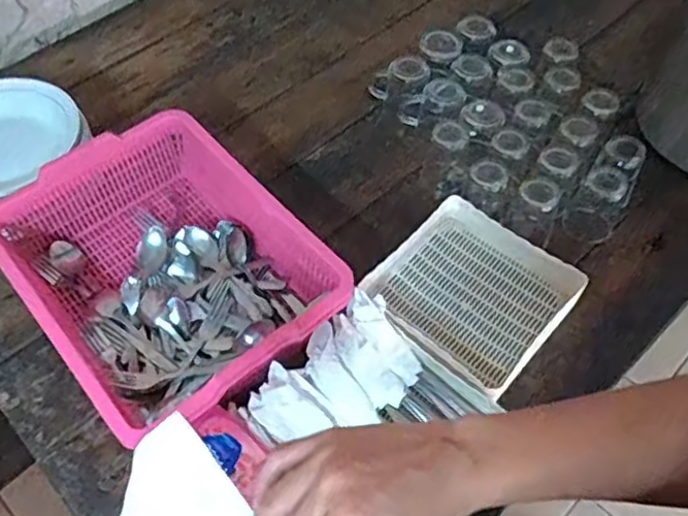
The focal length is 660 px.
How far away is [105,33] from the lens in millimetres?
1255

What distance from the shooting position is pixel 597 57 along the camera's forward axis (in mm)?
1078

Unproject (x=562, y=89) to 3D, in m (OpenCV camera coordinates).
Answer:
(0.325, -0.251, 0.994)

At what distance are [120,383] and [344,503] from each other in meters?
0.461

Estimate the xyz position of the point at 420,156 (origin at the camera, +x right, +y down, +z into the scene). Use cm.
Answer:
(12.0, -16.0, 104.2)

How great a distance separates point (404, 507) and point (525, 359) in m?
0.446

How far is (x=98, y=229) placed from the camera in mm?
894

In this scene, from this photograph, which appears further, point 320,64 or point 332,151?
point 320,64

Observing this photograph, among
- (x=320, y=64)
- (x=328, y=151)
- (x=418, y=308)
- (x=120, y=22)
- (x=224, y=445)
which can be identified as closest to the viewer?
(x=224, y=445)

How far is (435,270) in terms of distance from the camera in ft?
2.966

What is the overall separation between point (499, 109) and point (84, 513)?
30.36 inches

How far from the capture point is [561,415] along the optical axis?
411 mm

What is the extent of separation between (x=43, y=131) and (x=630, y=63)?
89.2 cm

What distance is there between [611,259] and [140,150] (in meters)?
0.666

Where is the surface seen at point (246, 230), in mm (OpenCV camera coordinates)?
(-133, -37, 889)

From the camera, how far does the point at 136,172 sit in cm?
89.8

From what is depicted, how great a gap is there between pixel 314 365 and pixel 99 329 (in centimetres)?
26.5

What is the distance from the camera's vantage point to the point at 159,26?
1248 mm

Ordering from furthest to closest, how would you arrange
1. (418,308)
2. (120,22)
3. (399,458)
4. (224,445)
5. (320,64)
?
1. (120,22)
2. (320,64)
3. (418,308)
4. (224,445)
5. (399,458)

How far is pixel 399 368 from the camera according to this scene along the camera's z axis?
2.587 feet

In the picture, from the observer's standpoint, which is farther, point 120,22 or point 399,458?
point 120,22

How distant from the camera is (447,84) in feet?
3.278

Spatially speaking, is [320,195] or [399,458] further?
[320,195]
